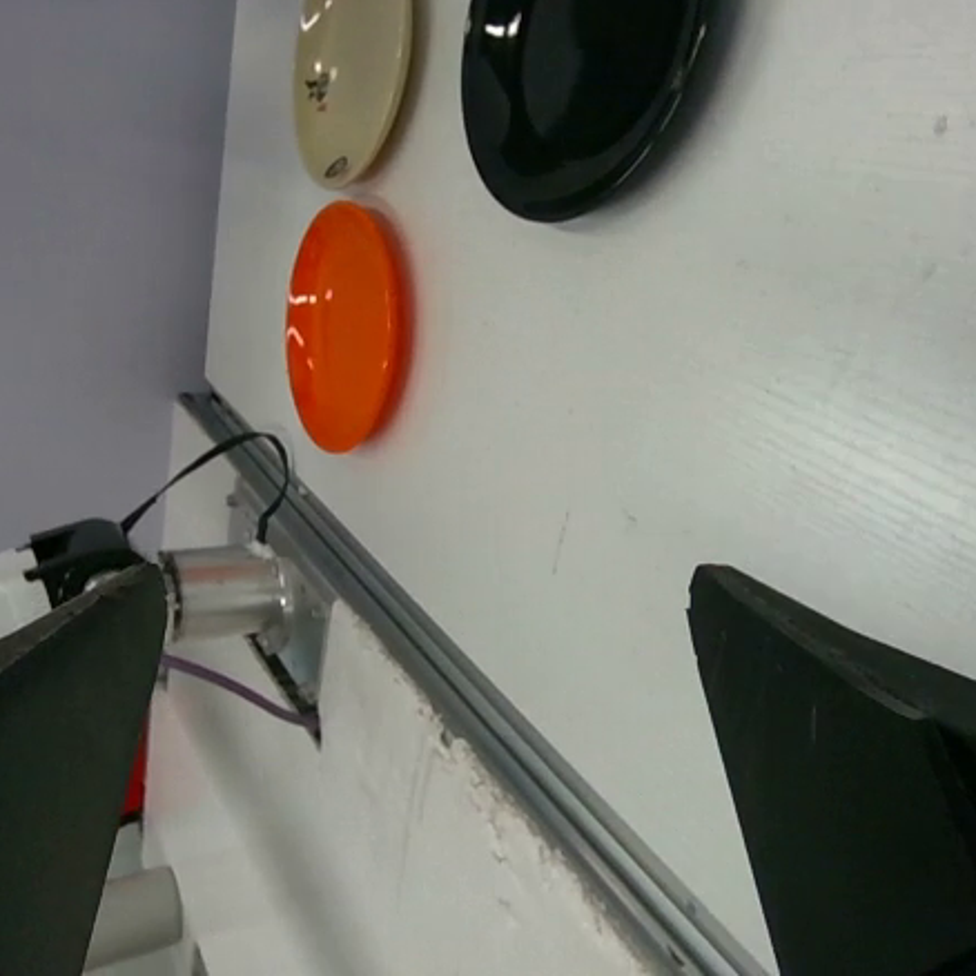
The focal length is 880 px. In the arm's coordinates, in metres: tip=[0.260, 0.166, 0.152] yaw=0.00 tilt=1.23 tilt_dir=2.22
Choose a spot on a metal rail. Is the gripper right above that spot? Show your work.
Metal rail: pixel (642, 896)
Going straight down, the gripper lands at: (959, 533)
Offset right in the image ≈ -0.125 m
Offset up in the image ≈ -0.151 m
Image right, in the arm's axes = (cos(yaw), sin(yaw)) = (cos(0.00), sin(0.00)) = (1.000, 0.000)
Image up, in the arm's axes = (-sin(yaw), cos(yaw)) = (0.000, 1.000)
Move = offset right × image right + offset up × image up = -0.125 × (1.000, 0.000) + (-0.151) × (0.000, 1.000) = (-0.125, -0.151) m
Goal = tip + move = (0.260, 0.166) + (-0.125, -0.151) = (0.135, 0.015) m
Length of the move = √((-0.125)² + (-0.151)²) = 0.196 m
Lined up (within 0.02 m)? 0.196 ≥ 0.02, so no
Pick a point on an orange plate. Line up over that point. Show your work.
Orange plate: pixel (346, 319)
Going straight down, the gripper lands at: (959, 533)
Offset right in the image ≈ -0.360 m
Offset up in the image ≈ 0.106 m
Image right, in the arm's axes = (cos(yaw), sin(yaw)) = (cos(0.00), sin(0.00)) = (1.000, 0.000)
Image up, in the arm's axes = (-sin(yaw), cos(yaw)) = (0.000, 1.000)
Move = offset right × image right + offset up × image up = -0.360 × (1.000, 0.000) + 0.106 × (0.000, 1.000) = (-0.360, 0.106) m
Goal = tip + move = (0.260, 0.166) + (-0.360, 0.106) = (-0.100, 0.272) m
Length of the move = √((-0.360)² + 0.106²) = 0.375 m
Lined up before moving (within 0.02 m)? 0.375 ≥ 0.02, so no
